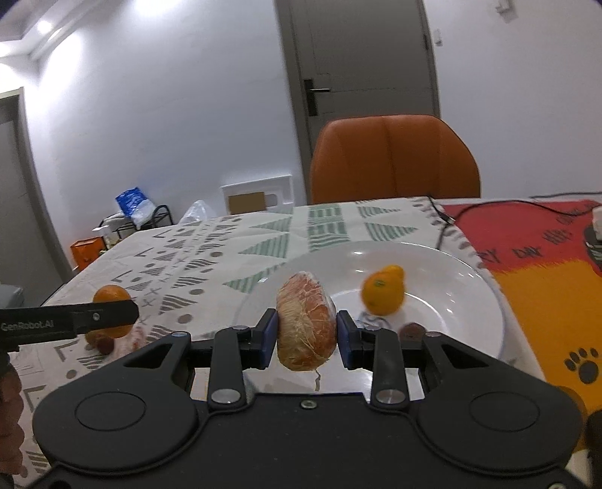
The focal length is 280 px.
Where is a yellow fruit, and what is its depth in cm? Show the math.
Location: (383, 291)
Opposite edges: (361, 293), (404, 293)
Span in pixels = 404 - 361 = 43 px
Real span ≈ 3.7 cm
Depth = focal length · real span / span in pixels = 280 · 3.7 / 43 = 24.1 cm
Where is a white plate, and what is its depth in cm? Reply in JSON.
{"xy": [450, 299], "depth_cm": 22.1}
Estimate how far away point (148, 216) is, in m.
1.753
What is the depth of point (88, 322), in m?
0.126
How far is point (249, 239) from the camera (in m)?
0.440
